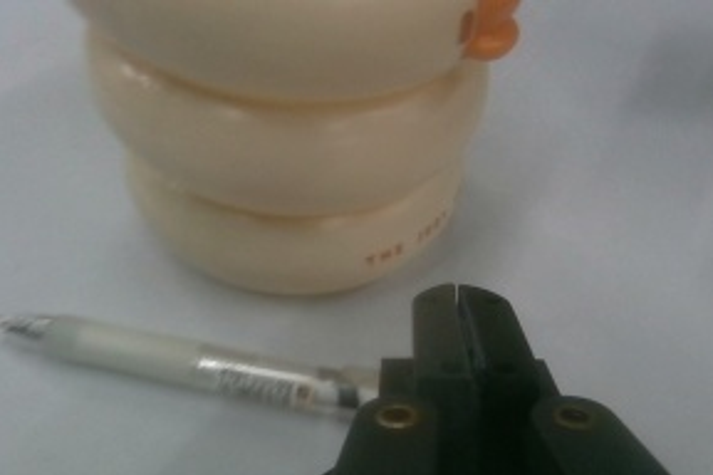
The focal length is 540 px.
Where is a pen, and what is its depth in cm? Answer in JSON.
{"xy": [179, 362], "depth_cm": 13.5}
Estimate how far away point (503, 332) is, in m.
0.082
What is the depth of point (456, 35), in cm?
10.2
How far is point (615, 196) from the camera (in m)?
0.208
